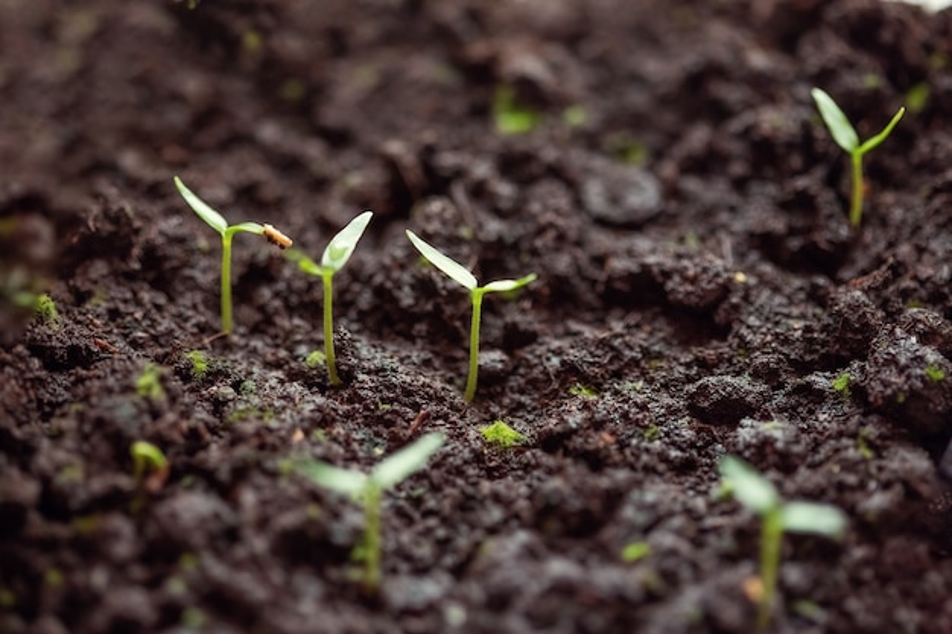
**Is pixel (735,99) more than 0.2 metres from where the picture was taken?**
Yes.

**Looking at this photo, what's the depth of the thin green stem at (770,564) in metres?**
About 0.204 metres.

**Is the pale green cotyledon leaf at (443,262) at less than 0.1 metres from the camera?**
No.

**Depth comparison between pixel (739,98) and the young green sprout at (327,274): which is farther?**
Pixel (739,98).

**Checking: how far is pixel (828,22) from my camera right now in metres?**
About 0.314 metres.

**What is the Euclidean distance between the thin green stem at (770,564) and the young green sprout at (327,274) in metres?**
About 0.089 metres.

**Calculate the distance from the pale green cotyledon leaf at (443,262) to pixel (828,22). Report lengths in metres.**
About 0.130 metres.

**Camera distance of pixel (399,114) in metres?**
About 0.327 metres.

